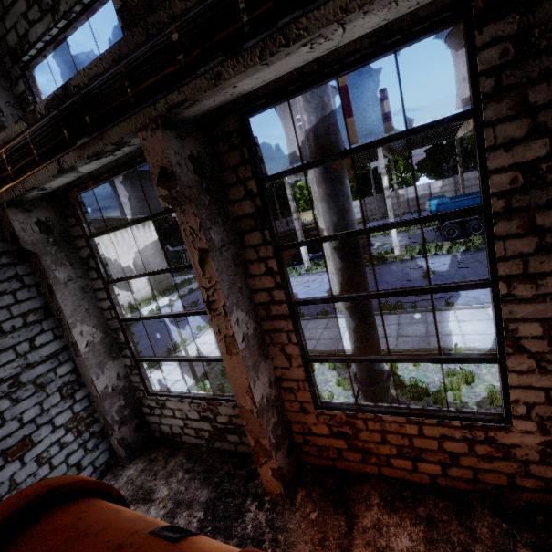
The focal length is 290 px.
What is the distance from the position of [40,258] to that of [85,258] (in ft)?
2.75

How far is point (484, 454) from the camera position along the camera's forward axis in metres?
4.34

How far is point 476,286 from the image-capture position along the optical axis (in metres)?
3.74

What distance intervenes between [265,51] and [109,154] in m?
2.98

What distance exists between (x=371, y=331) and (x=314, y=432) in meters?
2.20

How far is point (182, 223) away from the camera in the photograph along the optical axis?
4.28 meters

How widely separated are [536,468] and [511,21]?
5.49 meters

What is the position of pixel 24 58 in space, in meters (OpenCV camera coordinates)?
(-4.92, -4.24, 5.65)

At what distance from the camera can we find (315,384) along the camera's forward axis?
5287 millimetres

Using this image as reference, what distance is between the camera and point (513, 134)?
3.15 m

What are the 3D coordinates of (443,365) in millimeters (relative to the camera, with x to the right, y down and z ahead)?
(4827, 2572, 8453)

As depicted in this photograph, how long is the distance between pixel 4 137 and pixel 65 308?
3396mm

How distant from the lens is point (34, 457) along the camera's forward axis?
19.2 ft

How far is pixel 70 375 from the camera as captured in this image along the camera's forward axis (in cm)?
663

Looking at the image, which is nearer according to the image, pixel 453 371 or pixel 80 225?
pixel 80 225

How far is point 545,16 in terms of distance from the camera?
280cm

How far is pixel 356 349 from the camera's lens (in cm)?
578

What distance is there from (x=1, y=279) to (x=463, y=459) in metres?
8.86

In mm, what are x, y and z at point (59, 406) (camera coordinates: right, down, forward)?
(-4740, 2856, 6360)

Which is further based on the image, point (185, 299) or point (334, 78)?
point (185, 299)

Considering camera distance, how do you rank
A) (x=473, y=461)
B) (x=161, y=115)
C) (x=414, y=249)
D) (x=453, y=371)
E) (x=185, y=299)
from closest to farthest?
(x=161, y=115) → (x=473, y=461) → (x=453, y=371) → (x=414, y=249) → (x=185, y=299)

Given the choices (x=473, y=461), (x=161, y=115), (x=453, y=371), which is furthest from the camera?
(x=453, y=371)
